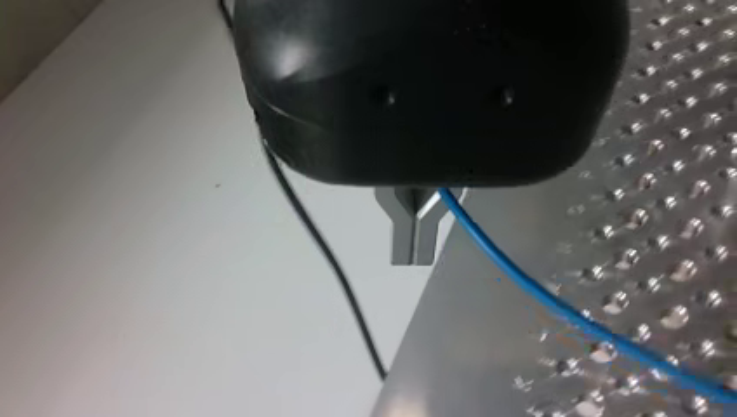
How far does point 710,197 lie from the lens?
217 mm

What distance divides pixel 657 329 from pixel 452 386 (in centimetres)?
7.7

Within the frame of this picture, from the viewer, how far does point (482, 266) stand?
226mm

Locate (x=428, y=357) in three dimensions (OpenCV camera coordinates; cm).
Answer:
(2.1, 5.2, 20.9)

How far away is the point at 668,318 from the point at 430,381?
9.0 cm

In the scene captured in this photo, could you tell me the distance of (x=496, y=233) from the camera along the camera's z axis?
234mm

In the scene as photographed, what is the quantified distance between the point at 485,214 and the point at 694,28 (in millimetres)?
154

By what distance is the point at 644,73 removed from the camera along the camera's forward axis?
26.6cm

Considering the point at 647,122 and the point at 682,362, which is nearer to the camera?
the point at 682,362

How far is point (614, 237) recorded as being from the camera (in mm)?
218

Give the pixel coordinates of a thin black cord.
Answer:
[331,261]

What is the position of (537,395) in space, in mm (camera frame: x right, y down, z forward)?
(58, 61, 189)

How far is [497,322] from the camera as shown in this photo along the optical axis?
0.687 ft

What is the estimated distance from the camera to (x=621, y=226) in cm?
22.0

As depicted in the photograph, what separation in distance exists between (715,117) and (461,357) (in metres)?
0.160

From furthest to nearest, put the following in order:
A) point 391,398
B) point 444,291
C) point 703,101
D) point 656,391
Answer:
point 703,101 → point 444,291 → point 391,398 → point 656,391

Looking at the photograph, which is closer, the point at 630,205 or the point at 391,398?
the point at 391,398

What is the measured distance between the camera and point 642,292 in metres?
0.201
